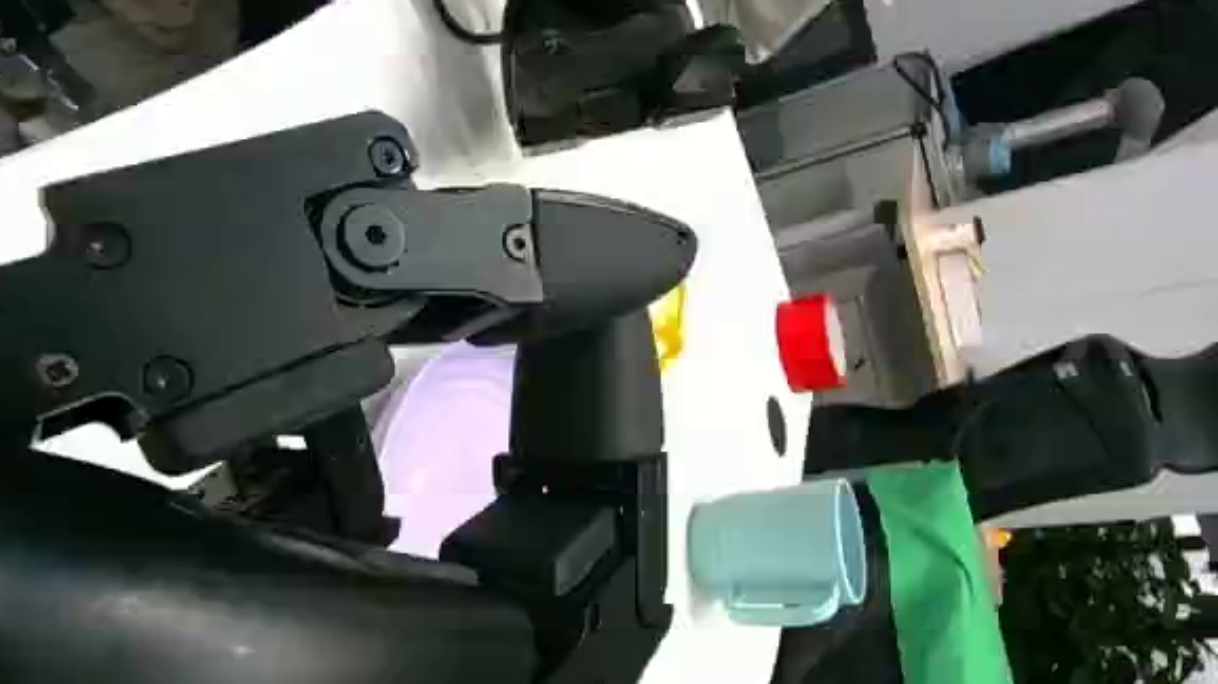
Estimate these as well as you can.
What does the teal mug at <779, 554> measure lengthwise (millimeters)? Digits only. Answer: 116
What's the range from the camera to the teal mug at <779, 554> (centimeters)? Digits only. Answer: 48.8
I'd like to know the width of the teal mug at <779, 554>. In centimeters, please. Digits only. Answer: 8.1
